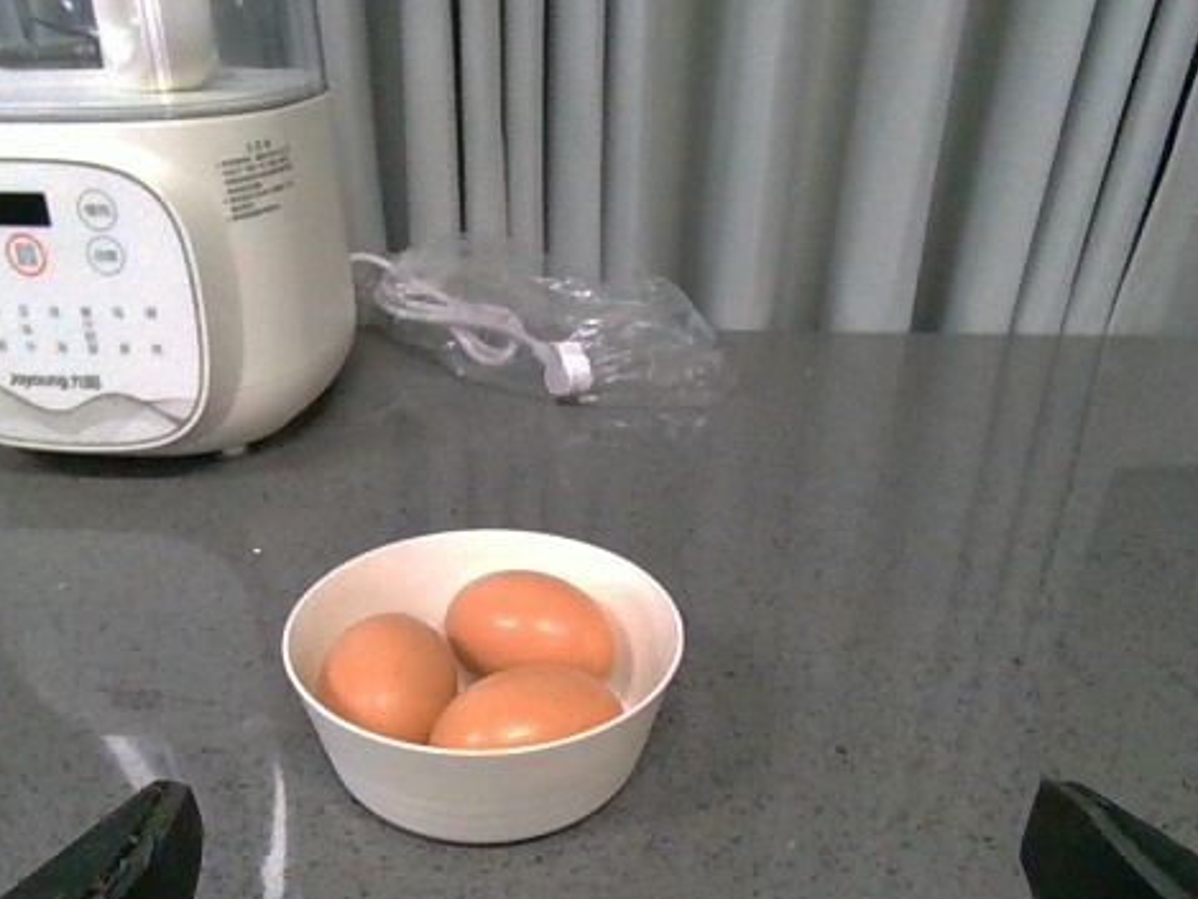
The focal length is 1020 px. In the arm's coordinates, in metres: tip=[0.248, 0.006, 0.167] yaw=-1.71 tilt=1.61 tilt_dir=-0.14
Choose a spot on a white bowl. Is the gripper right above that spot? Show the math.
White bowl: pixel (486, 780)
Going straight down, the gripper lands: below the image
Error right in the image ~ -0.018 m
Error up in the image ~ 0.133 m
Image right, in the arm's axes = (cos(yaw), sin(yaw)) = (cos(-1.71), sin(-1.71)) = (-0.139, -0.990)
Image up, in the arm's axes = (-sin(yaw), cos(yaw)) = (0.990, -0.139)
Move = error right * image right + error up * image up = -0.018 * (-0.139, -0.990) + 0.133 * (0.990, -0.139) = (0.134, -0.001) m
New position = tip + move = (0.248, 0.006) + (0.134, -0.001) = (0.382, 0.005) m
Length of the move = sqrt(0.134**2 + (-0.001)**2) = 0.134 m
Lined up (within 0.02 m)? 0.134 >= 0.02, so no
